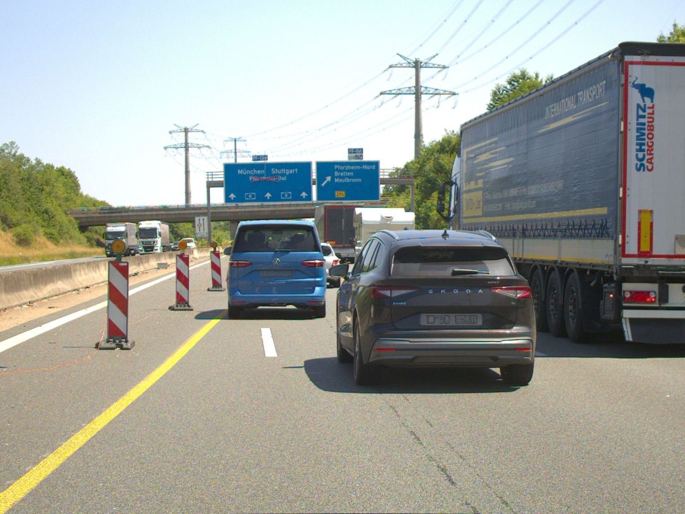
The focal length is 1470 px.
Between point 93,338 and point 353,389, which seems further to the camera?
point 93,338

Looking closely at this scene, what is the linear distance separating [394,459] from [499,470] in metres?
0.80

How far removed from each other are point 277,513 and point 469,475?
5.75ft

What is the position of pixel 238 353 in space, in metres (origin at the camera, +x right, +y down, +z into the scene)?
(-1.36, 1.25, 19.24)

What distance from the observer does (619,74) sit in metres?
19.5

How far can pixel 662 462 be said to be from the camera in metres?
10.0

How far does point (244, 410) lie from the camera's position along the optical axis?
12715 millimetres

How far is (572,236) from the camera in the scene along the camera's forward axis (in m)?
22.2

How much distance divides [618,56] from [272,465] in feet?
33.2

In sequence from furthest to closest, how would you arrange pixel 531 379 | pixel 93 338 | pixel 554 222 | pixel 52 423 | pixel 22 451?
pixel 554 222 → pixel 93 338 → pixel 531 379 → pixel 52 423 → pixel 22 451

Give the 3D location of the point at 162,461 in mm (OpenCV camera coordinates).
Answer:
(-1219, 1371, 9933)

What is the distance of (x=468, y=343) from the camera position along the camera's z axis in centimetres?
1391

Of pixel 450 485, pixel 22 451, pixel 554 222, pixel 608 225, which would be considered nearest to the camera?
pixel 450 485

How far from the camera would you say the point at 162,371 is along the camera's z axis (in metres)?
16.4

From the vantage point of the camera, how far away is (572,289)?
74.6 ft

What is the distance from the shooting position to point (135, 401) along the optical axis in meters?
13.5

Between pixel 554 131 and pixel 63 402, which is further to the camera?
pixel 554 131

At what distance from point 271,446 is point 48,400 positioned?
12.7 ft

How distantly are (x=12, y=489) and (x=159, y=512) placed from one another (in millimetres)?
1191

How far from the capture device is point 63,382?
1514 centimetres

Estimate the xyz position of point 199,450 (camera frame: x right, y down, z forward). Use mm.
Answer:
(-1023, 1375, 10494)

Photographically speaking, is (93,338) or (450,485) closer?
(450,485)

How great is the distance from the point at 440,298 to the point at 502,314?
0.62 m
